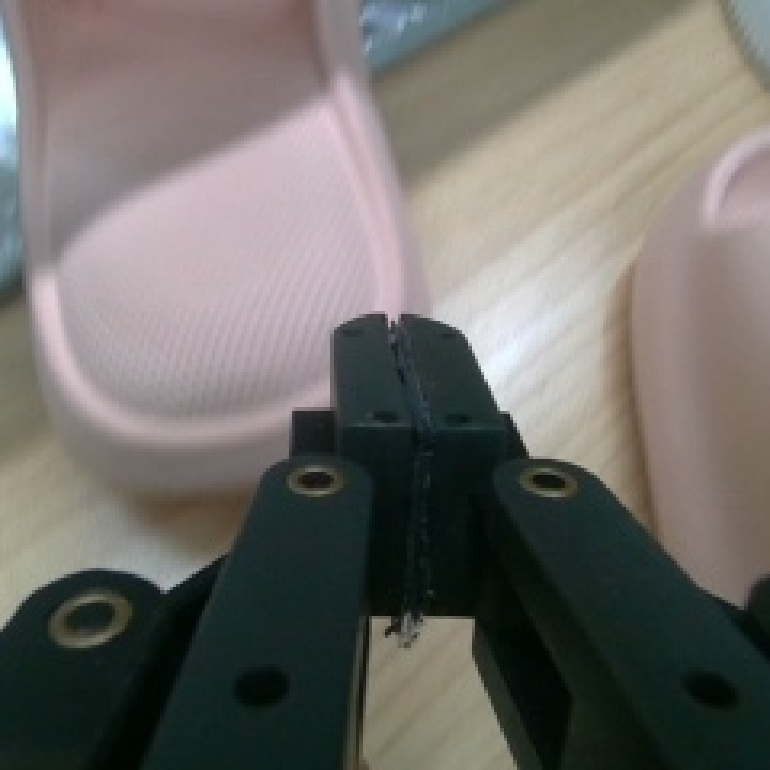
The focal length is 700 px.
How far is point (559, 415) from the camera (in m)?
0.182
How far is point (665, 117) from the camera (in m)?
0.232
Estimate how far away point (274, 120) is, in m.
0.176
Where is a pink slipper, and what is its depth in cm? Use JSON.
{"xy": [213, 210], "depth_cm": 16.1}
